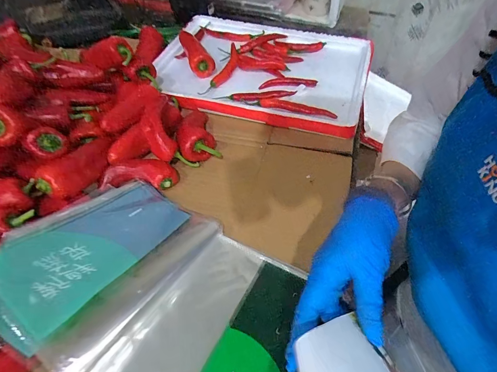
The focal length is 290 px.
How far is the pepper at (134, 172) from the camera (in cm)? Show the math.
Edge pixels: (104, 174), (179, 177)
Real size ≈ 11.5 cm
Size in pixels = √((179 − 104)² + (177 − 174)²) = 75 px
Depth = focal length × real size / size in pixels = 290 × 11.5 / 75 = 44.5 cm
